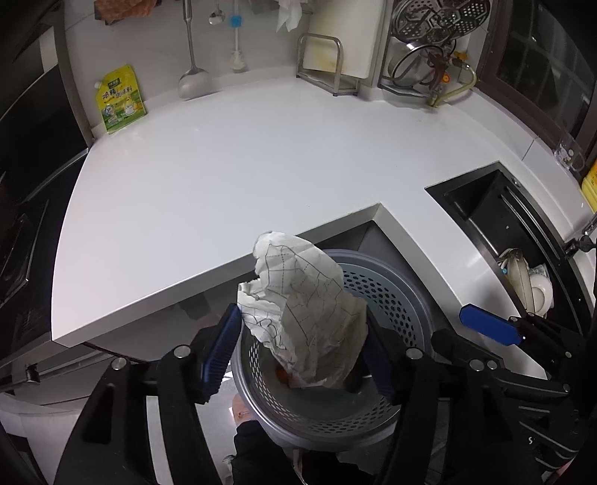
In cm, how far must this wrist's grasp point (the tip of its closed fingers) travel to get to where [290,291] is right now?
4.1

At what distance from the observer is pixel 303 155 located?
0.33 meters

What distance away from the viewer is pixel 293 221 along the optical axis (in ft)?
0.84

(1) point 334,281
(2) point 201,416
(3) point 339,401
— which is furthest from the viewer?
(2) point 201,416

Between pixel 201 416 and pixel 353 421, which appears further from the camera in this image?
pixel 201 416

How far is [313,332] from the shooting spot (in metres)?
0.09

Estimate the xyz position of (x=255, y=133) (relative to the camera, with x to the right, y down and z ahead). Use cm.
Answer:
(-7.6, -20.4, 36.1)

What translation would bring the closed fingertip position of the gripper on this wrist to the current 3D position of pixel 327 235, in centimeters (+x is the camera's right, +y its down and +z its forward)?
(3.5, -5.1, 15.0)

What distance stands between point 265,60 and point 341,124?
1.314 feet

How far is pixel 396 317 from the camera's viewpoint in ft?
1.08

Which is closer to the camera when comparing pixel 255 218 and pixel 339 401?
pixel 255 218

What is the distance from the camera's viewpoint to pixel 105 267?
0.678 feet

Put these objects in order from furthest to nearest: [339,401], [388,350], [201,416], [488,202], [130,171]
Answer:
[201,416]
[488,202]
[339,401]
[130,171]
[388,350]

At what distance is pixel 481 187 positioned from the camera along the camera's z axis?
1.373 feet

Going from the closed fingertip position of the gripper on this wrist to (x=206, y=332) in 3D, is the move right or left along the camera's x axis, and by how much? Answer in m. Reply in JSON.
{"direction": "left", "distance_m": 0.041}

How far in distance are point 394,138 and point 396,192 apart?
17.5 cm

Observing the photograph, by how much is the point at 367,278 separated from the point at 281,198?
0.17 meters

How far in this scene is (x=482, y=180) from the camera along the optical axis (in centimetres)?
38.4

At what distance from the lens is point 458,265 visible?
9.23 inches

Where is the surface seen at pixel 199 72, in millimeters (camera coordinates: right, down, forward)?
(-253, -451, 413)

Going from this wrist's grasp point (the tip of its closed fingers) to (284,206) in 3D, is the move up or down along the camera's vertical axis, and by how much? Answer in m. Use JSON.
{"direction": "up", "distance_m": 0.086}

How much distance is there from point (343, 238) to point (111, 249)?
329 millimetres

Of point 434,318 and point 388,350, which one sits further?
point 434,318

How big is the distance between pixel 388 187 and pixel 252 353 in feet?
0.98

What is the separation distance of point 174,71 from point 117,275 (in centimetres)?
57.8

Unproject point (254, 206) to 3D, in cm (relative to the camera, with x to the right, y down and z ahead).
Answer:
(-5.2, -5.0, 26.4)

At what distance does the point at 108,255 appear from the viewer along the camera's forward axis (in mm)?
216
